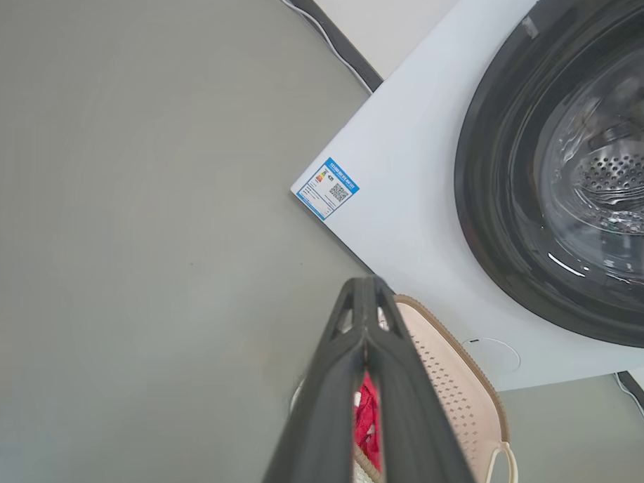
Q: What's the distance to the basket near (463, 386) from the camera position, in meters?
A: 0.517 m
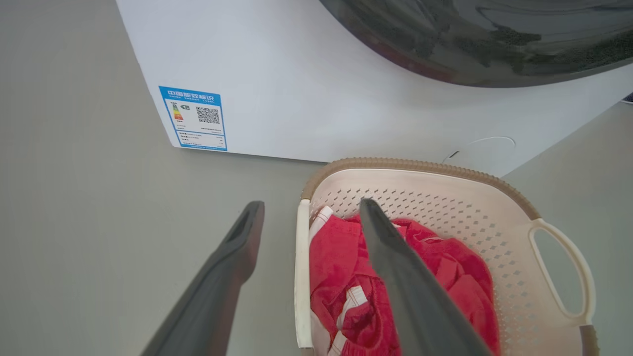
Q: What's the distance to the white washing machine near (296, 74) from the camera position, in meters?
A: 0.274 m
